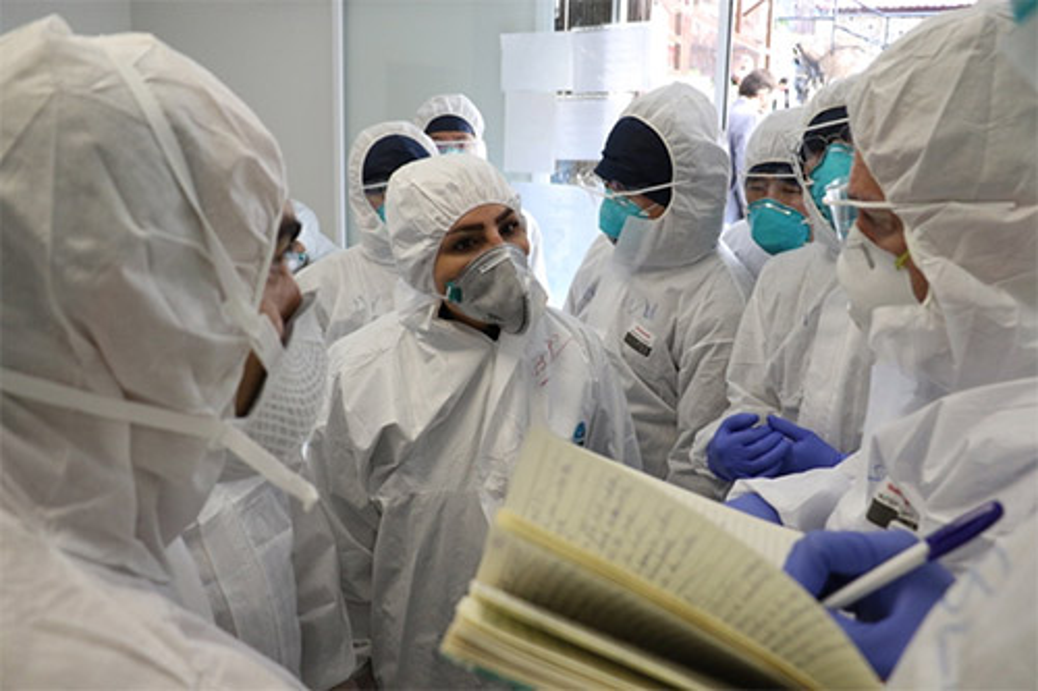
(1) What's the range from the camera to the surface at x=1020, y=447?
Solution: 85.4 centimeters
(2) Could you estimate how far the lined notebook page located at x=679, y=550 is from the camera?
Solution: 66.2 centimeters
(3) Which has more distance from the camera: the eyeglasses located at x=883, y=208 or the surface at x=520, y=283?
Solution: the surface at x=520, y=283
